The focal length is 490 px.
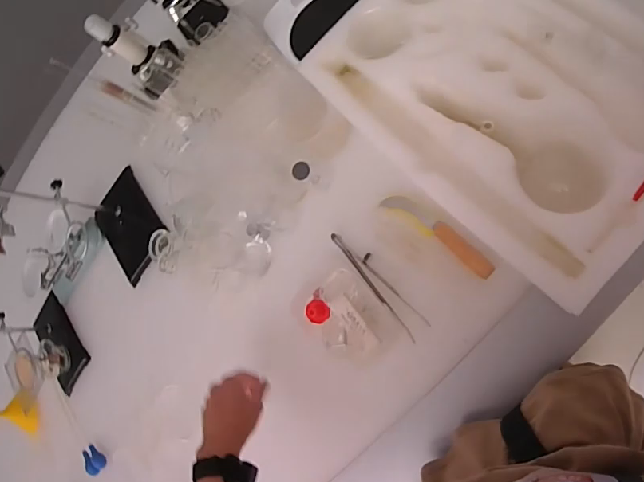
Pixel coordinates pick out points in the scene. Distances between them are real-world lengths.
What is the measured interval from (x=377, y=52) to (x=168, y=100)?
0.426m

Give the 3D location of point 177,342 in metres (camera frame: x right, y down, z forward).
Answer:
(-0.250, 0.166, 0.787)

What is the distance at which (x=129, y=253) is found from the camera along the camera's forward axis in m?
0.869

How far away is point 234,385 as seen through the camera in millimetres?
580

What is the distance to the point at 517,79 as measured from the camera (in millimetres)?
475

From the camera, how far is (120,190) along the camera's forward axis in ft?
2.909

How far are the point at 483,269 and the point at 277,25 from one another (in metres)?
0.517

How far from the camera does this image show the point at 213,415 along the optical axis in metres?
0.562

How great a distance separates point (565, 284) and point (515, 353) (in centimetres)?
17.9

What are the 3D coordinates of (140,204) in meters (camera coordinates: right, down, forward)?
(-0.342, -0.064, 0.867)

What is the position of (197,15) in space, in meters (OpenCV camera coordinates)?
(-0.235, -0.375, 0.765)

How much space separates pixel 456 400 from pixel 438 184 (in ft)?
0.986

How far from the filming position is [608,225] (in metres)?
0.426

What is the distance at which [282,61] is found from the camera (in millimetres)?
753

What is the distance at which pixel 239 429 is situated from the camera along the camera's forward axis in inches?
21.30

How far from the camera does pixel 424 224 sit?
0.656 meters
